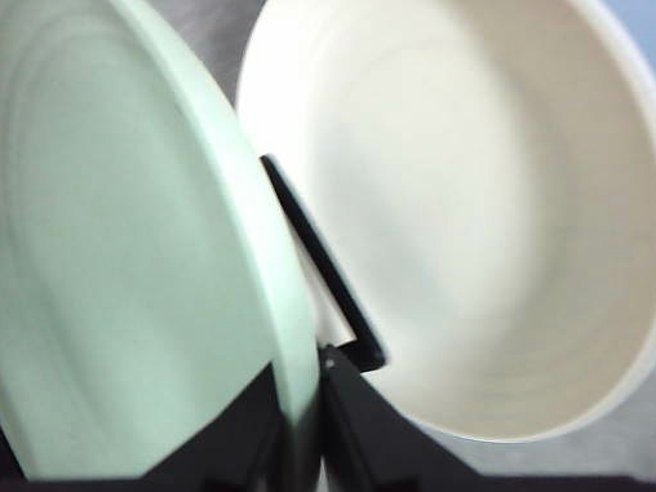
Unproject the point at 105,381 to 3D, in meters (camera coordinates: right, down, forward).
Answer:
(-0.079, 0.048, 0.205)

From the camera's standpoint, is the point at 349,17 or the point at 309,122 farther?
the point at 309,122

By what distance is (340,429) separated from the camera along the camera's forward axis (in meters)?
0.09

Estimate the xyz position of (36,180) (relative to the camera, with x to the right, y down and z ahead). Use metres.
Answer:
(-0.098, -0.022, 0.196)

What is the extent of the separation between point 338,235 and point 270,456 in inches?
8.03

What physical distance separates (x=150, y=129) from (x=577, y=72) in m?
0.12

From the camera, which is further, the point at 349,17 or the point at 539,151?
the point at 349,17

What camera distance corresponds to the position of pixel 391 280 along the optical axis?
276mm

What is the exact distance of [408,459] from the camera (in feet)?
0.27

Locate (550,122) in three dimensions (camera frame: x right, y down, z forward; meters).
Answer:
(0.068, -0.038, 0.183)

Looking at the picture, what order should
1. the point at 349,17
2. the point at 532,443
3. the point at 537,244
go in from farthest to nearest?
the point at 532,443 → the point at 349,17 → the point at 537,244

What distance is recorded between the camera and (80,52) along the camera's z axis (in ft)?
0.49

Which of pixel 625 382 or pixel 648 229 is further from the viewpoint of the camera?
pixel 625 382

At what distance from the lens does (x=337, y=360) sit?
0.12 metres

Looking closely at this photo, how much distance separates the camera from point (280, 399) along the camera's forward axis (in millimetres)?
101

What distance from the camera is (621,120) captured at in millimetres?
155

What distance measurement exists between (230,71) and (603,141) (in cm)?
24.4

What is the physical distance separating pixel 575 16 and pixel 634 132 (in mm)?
34

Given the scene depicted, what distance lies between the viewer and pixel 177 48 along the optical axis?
10.6cm

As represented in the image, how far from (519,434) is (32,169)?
0.655ft

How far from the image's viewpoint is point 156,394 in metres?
0.18

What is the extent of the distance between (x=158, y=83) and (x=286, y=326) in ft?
0.22

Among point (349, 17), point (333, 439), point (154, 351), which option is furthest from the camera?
point (349, 17)
